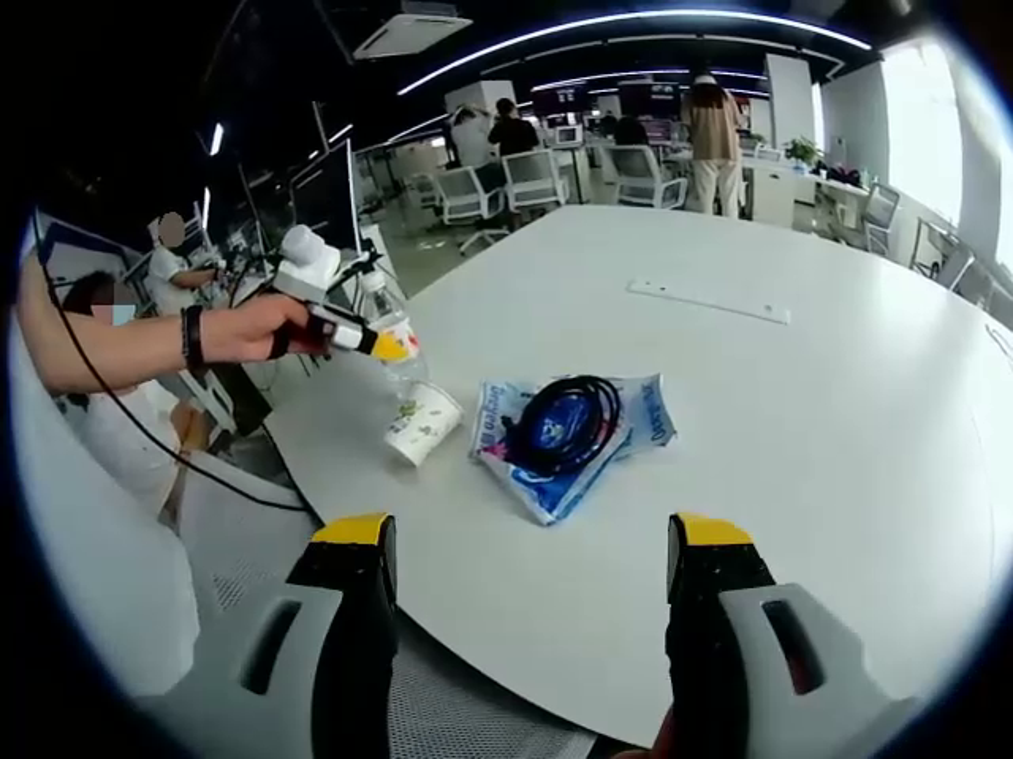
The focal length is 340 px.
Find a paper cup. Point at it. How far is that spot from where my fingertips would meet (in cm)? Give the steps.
Where the fingertips would meet: pixel (550, 505), depth ≈ 12.8 cm
Paper cup: pixel (428, 415), depth ≈ 34.0 cm
Ahead = object depth - fingertip depth = 34.0 - 12.8 = 21.2 cm
Right of the fingertips ≈ -11.1 cm
Down from the fingertips ≈ -0.7 cm
Straight-line distance = sqrt(ahead^2 + right^2 + down^2) = sqrt(21.2^2 + (-11.1)^2 + (-0.7)^2) = 23.9 cm
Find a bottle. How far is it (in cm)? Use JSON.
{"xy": [385, 312], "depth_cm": 37.4}
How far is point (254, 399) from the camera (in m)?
1.414
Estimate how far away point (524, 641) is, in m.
0.192
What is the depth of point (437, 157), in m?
4.691
